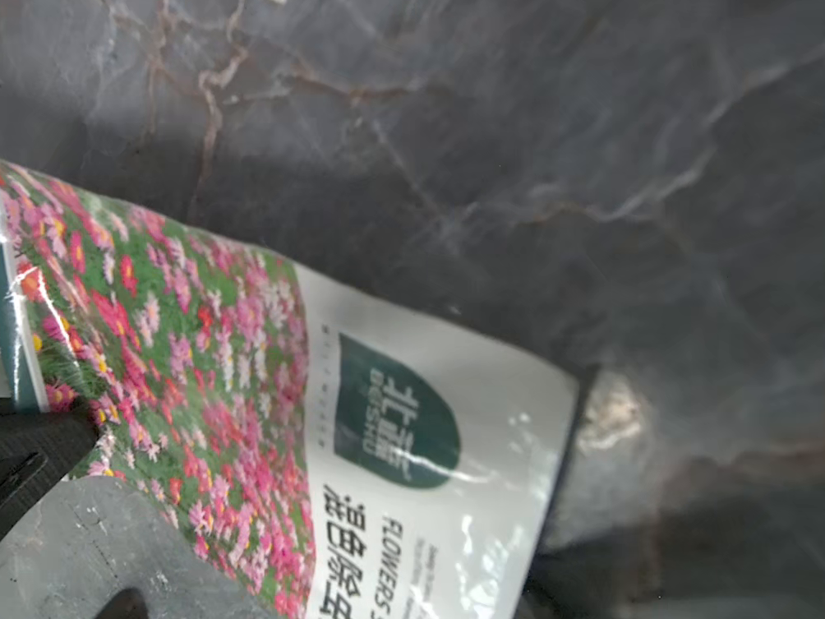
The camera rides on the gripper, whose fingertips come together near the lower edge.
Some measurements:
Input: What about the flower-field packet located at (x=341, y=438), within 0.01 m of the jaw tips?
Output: nope
